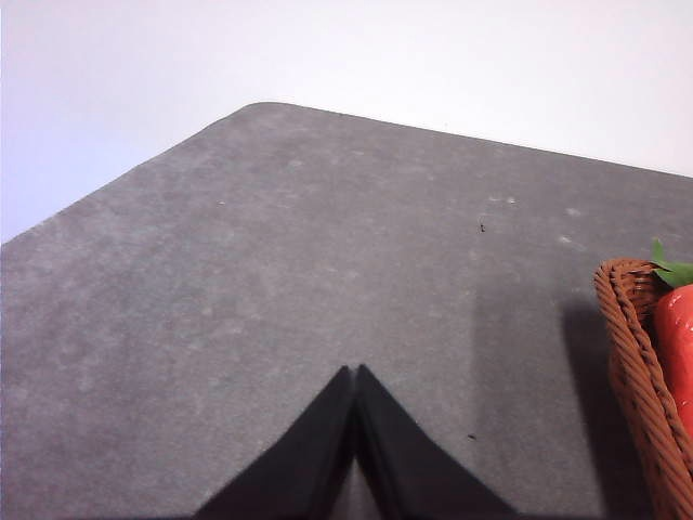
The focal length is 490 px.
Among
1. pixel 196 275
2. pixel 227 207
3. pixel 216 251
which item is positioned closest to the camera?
pixel 196 275

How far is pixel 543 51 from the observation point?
2.126 feet

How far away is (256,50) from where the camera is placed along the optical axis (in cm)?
72.2

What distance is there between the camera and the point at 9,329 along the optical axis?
0.292 m

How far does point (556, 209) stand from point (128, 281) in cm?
42.5

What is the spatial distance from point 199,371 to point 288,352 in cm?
5.3

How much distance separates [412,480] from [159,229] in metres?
0.378

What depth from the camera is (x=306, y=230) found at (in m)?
0.434

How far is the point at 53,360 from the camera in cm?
27.6

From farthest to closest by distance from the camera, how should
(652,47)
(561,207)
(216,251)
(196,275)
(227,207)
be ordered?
(652,47) → (561,207) → (227,207) → (216,251) → (196,275)

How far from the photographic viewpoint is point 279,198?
0.481 metres

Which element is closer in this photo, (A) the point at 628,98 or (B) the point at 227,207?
(B) the point at 227,207

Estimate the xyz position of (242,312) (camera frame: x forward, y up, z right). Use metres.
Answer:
(0.331, -0.036, -0.080)

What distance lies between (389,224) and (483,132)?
33.2cm

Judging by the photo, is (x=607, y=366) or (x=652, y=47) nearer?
(x=607, y=366)

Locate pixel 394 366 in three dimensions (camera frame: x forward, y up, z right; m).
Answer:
(0.305, -0.067, 0.021)

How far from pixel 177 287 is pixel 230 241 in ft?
0.239

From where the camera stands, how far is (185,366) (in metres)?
0.284

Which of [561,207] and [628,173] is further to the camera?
[628,173]

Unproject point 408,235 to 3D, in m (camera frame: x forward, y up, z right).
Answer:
(0.448, 0.022, 0.044)

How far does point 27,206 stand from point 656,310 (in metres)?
1.022

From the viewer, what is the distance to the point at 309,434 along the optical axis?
91mm

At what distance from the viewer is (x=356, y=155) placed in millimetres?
610
